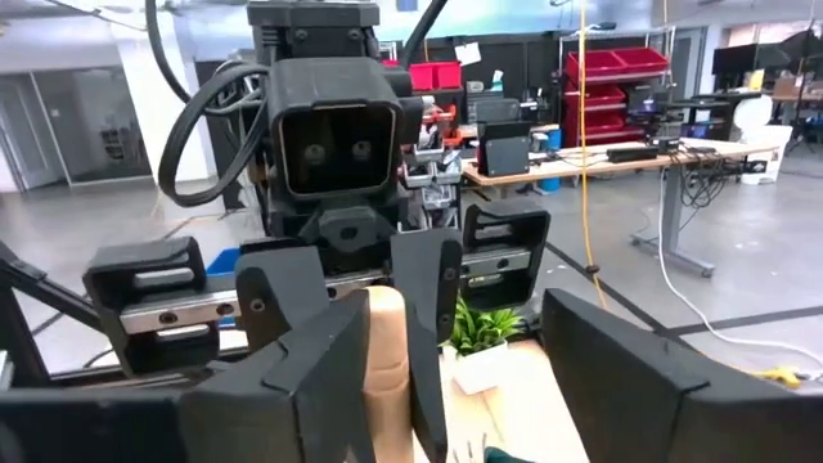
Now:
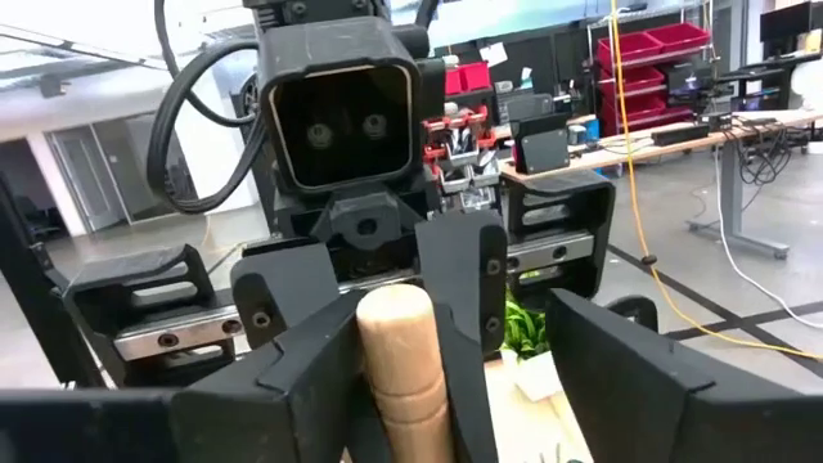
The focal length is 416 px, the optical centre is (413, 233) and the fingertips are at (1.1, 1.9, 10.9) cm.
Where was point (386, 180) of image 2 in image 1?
[365, 193]
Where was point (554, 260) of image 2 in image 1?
[498, 269]
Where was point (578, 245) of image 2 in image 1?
[517, 258]
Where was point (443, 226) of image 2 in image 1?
[412, 240]
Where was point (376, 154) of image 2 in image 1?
[359, 171]
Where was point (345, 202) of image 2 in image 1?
[332, 212]
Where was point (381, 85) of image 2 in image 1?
[371, 118]
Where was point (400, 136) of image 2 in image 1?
[381, 159]
